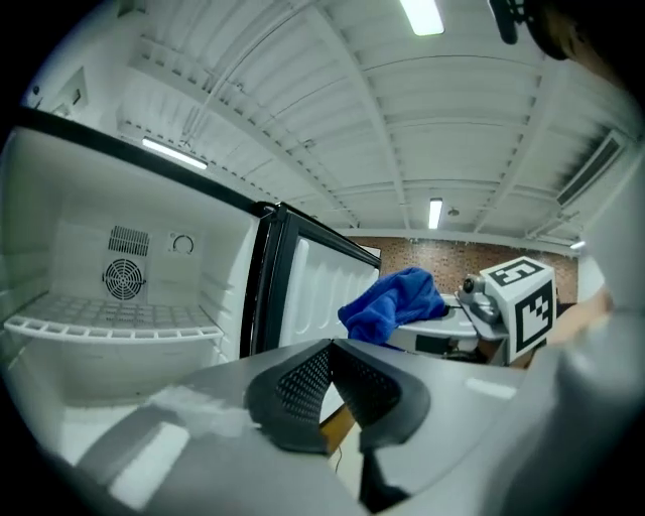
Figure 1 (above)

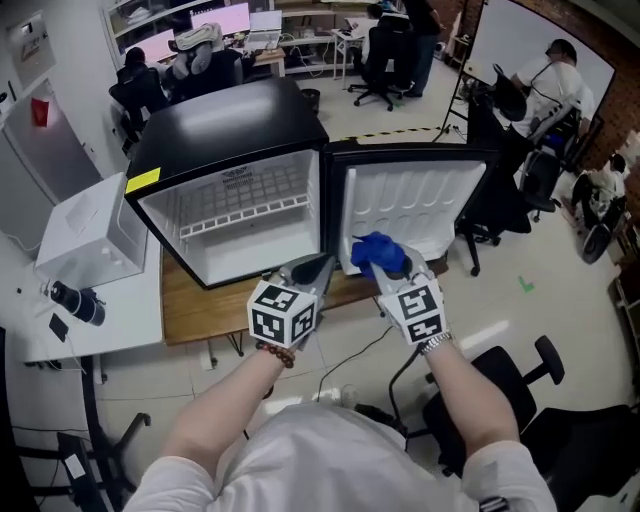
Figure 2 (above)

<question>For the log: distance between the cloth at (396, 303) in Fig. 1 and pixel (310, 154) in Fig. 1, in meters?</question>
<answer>2.64</answer>
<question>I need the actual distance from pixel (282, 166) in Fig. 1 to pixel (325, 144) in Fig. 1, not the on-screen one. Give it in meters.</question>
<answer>0.97</answer>
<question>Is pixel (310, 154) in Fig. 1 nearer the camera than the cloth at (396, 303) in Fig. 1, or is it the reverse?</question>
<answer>cloth at (396, 303) in Fig. 1</answer>
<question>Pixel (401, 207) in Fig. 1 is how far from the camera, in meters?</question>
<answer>2.84</answer>
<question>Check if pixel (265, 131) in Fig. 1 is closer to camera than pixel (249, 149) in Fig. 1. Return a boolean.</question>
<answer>true</answer>
